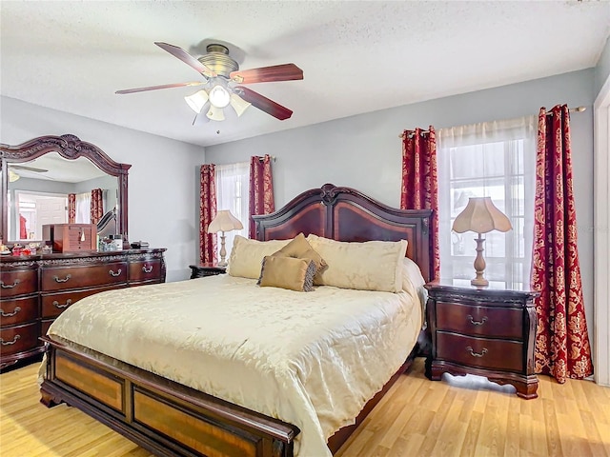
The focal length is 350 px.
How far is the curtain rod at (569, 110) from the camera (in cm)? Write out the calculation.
Opposite edges: (546, 112), (586, 108)
Physical span ≈ 33.3 cm
Apparent span = sqrt((586 - 546)^2 + (112 - 108)^2) = 40 px
Distance from the camera = focal length * physical span / apparent span = 350 * 33.3 / 40 = 291.4 cm
